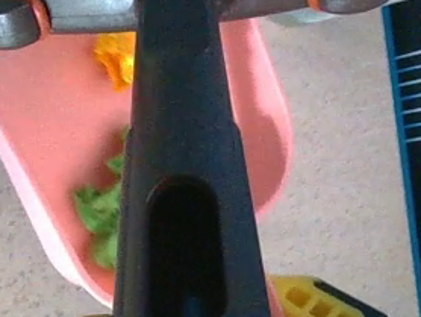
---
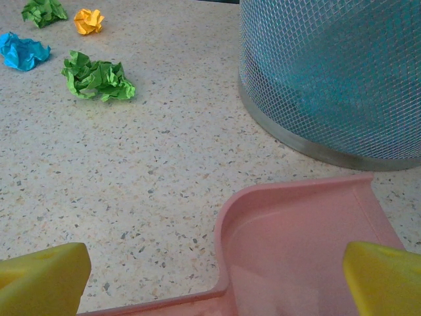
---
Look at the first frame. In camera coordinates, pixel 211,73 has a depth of 12 centimeters.
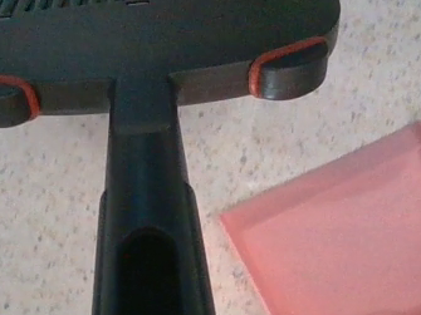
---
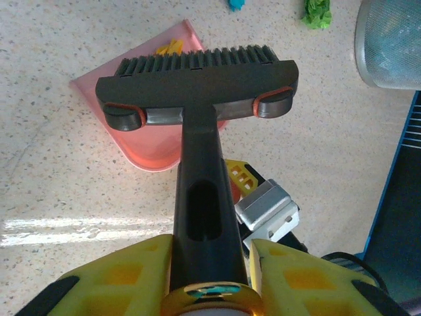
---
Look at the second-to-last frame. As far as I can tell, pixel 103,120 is 30 centimeters from the camera.
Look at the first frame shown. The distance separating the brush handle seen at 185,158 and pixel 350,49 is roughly 59 centimeters.
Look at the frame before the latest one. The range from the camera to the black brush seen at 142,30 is 16 centimeters.
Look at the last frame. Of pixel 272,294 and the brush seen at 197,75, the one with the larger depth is the brush seen at 197,75.
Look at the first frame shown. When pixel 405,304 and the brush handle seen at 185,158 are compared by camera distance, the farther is pixel 405,304.
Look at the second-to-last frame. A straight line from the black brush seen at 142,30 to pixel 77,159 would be 16 centimeters long.
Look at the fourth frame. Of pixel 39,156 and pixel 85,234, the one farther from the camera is pixel 85,234.
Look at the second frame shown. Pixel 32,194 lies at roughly 19 centimeters from the camera.
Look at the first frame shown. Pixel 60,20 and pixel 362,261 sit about 52 centimeters from each other.
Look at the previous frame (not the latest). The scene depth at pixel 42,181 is 30 centimeters.
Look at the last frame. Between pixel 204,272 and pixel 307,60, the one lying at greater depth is pixel 307,60.
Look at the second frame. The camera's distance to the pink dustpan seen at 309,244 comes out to 17 centimeters.
